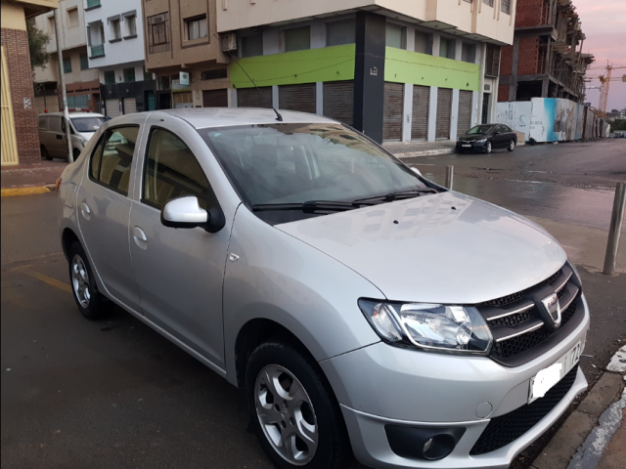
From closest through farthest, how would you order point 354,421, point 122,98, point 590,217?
point 354,421 → point 590,217 → point 122,98

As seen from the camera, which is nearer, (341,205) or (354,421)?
(354,421)

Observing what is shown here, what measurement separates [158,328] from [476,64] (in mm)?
31848

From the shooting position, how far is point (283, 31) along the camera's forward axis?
82.6ft

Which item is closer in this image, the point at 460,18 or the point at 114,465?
the point at 114,465

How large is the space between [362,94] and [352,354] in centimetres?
2193

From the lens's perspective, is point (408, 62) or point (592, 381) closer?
point (592, 381)

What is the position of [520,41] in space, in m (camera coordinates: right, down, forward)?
(17.92, -16.65, 44.75)

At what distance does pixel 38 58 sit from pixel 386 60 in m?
18.3

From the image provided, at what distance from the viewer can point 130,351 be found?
3850 mm

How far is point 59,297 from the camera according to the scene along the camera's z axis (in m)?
4.98

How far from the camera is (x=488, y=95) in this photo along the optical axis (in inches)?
1340

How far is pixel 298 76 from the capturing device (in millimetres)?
25094

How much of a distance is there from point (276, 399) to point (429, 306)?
34.9 inches

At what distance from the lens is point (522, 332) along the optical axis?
2.18 m

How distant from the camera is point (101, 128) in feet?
13.8

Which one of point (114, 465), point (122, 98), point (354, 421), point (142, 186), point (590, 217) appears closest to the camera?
point (354, 421)

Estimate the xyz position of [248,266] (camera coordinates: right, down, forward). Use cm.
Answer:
(-30, 15, 246)

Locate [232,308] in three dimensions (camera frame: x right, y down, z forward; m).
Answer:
(-0.40, 0.36, 2.55)

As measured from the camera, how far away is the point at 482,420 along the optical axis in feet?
6.74

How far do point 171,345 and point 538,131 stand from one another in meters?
40.9

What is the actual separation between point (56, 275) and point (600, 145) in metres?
38.9

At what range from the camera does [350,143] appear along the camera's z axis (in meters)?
3.76
